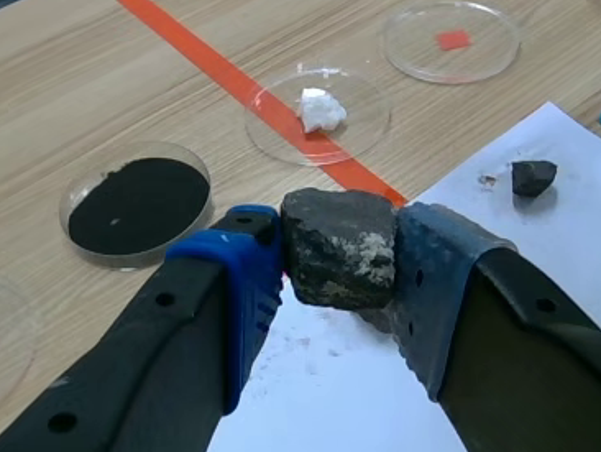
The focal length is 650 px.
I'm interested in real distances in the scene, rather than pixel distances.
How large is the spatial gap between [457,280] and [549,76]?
34.1 cm

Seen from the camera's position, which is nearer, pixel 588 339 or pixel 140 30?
pixel 588 339

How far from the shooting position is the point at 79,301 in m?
0.327

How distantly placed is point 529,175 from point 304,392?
162 mm

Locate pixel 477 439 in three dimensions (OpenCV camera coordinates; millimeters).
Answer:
(31, 38, 115)

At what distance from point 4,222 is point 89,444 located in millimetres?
330

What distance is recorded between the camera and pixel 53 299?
1.079 ft

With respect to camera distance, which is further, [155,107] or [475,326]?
[155,107]

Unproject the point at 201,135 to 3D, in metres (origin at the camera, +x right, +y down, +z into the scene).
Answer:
(-0.062, -0.056, 0.401)

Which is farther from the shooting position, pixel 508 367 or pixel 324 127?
pixel 324 127

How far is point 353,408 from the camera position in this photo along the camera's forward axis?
0.280 meters

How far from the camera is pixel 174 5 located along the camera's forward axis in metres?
0.502

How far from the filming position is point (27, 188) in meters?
0.383

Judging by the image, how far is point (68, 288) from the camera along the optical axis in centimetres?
33.3

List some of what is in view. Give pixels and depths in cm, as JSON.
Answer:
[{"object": "mineral", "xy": [337, 242], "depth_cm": 13.7}]

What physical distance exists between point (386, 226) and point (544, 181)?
0.226 meters

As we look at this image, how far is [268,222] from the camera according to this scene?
134mm

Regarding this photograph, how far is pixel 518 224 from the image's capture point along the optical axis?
0.338 m
